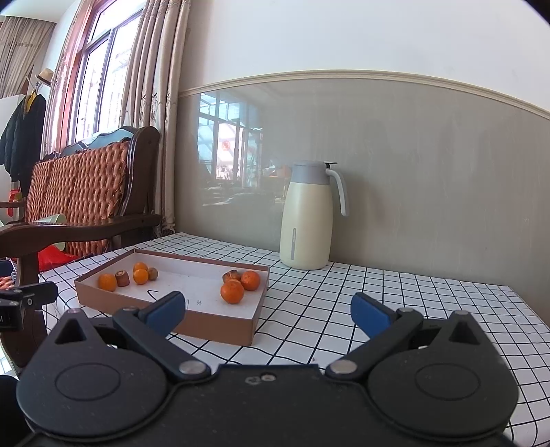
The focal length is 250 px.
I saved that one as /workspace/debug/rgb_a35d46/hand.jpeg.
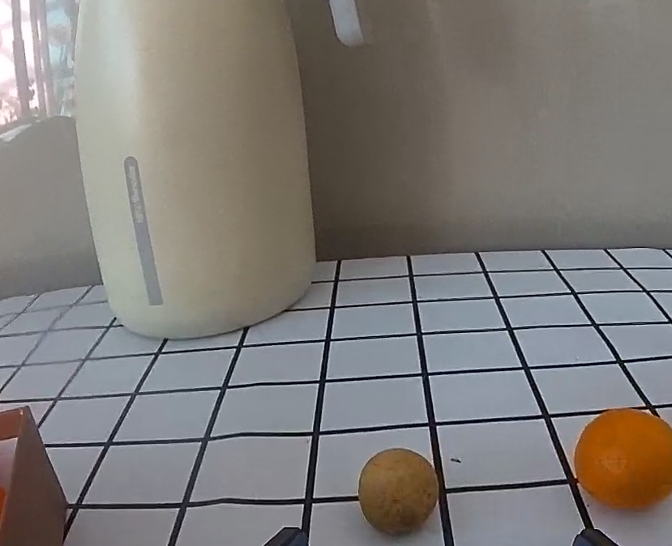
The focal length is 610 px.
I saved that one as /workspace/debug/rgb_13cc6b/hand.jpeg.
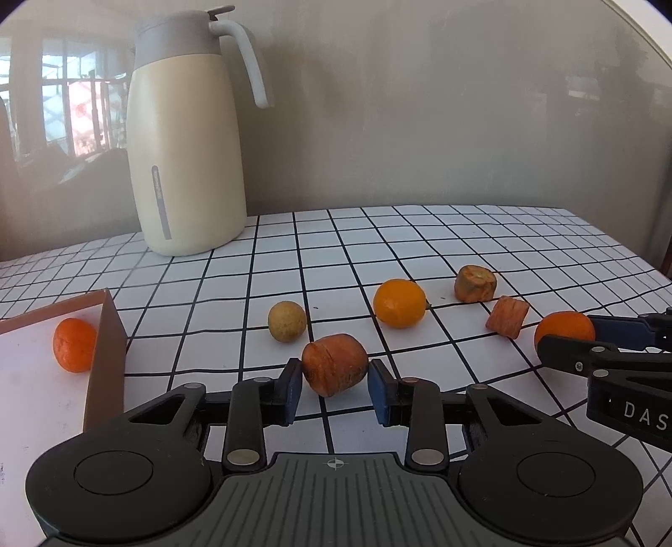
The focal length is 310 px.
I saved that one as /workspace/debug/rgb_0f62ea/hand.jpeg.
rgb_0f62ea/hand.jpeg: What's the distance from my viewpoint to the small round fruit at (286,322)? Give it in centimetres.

About 19.4cm

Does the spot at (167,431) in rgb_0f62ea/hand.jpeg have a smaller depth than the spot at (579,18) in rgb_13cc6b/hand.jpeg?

Yes

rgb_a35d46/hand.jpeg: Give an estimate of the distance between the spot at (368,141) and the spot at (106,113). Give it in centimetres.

About 159.3cm

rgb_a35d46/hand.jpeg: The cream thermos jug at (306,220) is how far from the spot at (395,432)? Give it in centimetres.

About 58.6cm

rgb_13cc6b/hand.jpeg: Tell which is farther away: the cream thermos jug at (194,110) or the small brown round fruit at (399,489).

The cream thermos jug

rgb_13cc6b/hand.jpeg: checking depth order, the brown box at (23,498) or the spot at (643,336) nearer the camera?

The brown box at (23,498)

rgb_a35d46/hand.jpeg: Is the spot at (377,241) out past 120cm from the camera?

No

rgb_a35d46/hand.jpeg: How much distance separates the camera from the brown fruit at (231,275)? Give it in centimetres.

About 49.9cm

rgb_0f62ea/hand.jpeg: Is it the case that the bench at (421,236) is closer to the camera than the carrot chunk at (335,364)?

No

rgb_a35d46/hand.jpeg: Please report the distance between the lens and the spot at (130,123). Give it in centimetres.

About 90.2cm

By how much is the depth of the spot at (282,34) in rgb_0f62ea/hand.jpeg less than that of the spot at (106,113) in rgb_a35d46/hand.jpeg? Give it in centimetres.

99.4cm

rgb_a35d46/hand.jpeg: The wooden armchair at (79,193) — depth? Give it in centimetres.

About 92.8cm

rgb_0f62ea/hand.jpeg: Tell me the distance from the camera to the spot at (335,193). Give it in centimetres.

About 44.5cm

